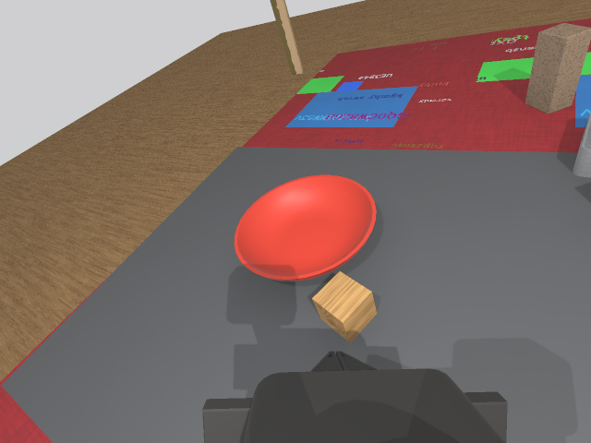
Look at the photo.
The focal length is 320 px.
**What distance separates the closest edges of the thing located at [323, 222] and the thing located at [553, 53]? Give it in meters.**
0.23

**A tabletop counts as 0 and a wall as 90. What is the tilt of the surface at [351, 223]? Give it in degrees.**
28

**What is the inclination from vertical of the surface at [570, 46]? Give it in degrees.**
1

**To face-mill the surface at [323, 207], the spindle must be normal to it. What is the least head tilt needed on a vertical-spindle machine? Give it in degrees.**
27

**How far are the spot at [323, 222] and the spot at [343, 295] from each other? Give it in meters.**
0.11

